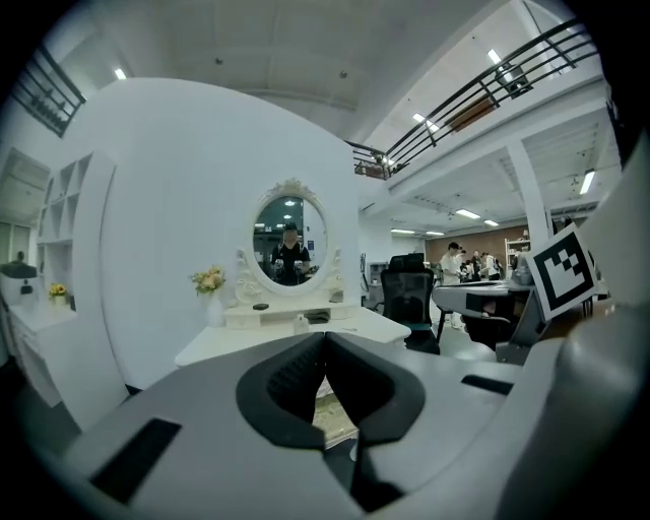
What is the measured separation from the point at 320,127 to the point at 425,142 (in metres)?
2.912

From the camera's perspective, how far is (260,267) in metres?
0.863

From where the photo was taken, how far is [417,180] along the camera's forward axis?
244.3 centimetres

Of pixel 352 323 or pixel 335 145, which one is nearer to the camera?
pixel 352 323

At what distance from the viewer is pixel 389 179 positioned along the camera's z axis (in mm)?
3043

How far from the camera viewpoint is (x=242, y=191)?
32.92 inches

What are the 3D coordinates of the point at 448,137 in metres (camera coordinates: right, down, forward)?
(2.000, -1.937, 1.691)

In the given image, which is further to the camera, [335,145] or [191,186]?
[335,145]

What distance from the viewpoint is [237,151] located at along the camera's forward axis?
0.826m

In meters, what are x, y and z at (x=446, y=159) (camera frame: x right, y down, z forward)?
(1.962, -1.573, 1.840)

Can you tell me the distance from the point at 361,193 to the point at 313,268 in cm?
268.3

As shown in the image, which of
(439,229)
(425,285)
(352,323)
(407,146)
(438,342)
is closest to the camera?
(352,323)

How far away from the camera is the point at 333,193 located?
1.042m

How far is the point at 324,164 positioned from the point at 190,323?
4.512 feet

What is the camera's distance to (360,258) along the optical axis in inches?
43.31

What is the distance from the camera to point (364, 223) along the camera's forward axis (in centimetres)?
432.8

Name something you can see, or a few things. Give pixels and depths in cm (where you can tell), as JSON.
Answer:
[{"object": "stool", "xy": [335, 415]}, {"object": "dressing table", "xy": [229, 341], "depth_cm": 56.1}]

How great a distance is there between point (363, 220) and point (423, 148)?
2.379 meters
